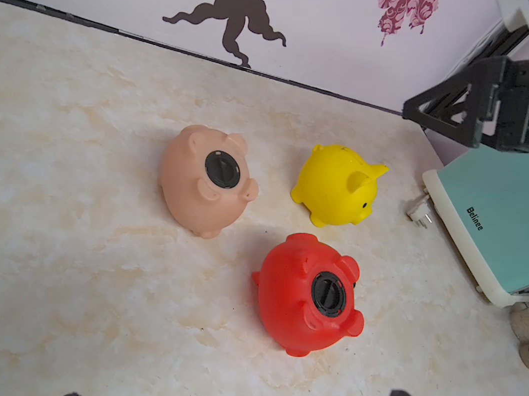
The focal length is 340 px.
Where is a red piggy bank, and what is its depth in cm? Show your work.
Position in the image: (306, 278)
Edge pixels: (258, 302), (354, 284)
Size in pixels = √((354 − 258)² + (302 − 284)²) = 98 px
Actual size ≈ 10.2 cm
Depth = focal length × actual size / size in pixels = 340 × 10.2 / 98 = 35.4 cm
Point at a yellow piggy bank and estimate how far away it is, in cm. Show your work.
Position in the image: (336, 189)
Edge pixels: (300, 172), (371, 204)
Size in pixels = √((371 − 300)² + (204 − 172)²) = 78 px
Actual size ≈ 10.8 cm
Depth = focal length × actual size / size in pixels = 340 × 10.8 / 78 = 47.1 cm
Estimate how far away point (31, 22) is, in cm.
50.1
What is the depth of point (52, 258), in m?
0.345
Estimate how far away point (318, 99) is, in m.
0.716
